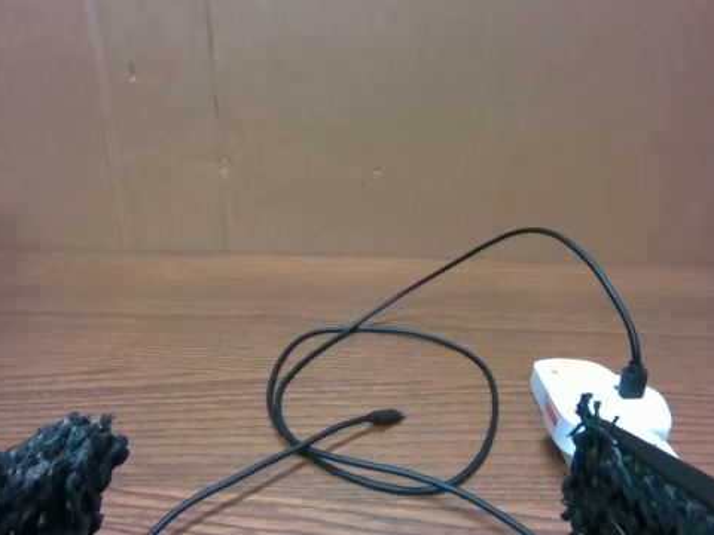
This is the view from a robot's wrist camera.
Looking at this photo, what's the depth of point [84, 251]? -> The distance between the lens and point [84, 251] is 0.648 m.
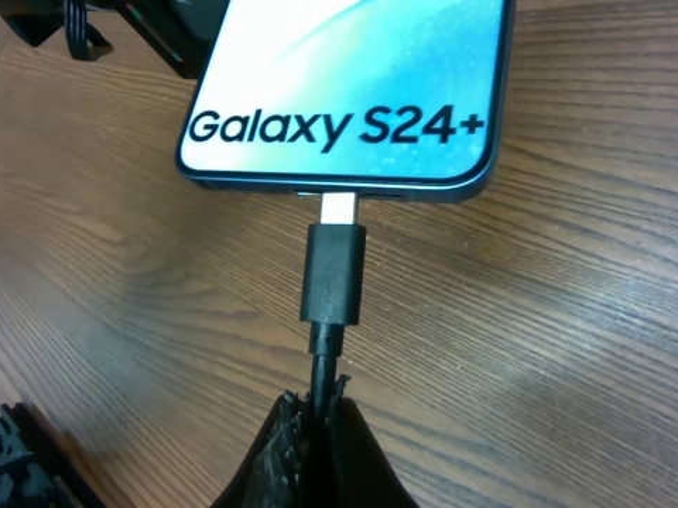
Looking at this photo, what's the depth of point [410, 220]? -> The distance between the lens and point [410, 220] is 0.292 m.
